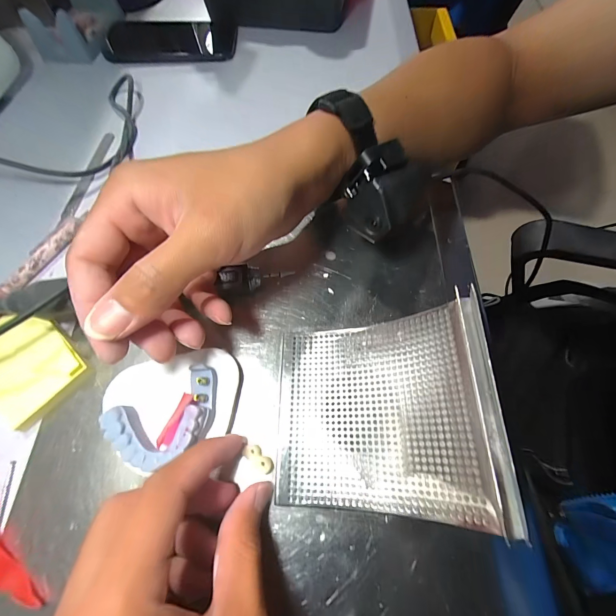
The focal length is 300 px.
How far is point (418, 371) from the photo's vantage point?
0.531 feet

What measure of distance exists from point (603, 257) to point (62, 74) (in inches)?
28.02

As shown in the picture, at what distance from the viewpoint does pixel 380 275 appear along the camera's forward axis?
229 mm

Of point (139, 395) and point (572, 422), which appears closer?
point (139, 395)

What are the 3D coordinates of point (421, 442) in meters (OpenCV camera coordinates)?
(0.056, 0.067, 0.151)

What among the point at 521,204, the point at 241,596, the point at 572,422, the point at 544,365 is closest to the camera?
the point at 241,596

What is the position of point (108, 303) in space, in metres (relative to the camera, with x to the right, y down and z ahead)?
(-0.088, -0.002, 0.134)

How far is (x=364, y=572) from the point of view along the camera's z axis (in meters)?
0.16

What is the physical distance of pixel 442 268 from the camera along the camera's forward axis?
23.0cm

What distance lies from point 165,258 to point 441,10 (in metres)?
0.62

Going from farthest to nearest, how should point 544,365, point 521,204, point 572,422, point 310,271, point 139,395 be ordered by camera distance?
point 521,204 > point 544,365 > point 572,422 > point 310,271 > point 139,395

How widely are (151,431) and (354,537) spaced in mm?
128

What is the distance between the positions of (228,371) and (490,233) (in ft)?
4.37

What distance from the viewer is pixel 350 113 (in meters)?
0.18

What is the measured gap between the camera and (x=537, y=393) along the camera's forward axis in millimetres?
356

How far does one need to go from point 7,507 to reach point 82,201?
0.23m

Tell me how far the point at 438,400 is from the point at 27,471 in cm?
23.8

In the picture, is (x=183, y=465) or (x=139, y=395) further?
(x=139, y=395)

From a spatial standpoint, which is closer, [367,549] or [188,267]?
[188,267]

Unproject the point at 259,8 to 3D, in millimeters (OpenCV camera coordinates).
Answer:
(-55, -341, 347)

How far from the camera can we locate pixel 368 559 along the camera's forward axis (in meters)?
0.16

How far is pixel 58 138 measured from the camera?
38.0 cm

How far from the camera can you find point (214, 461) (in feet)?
0.48
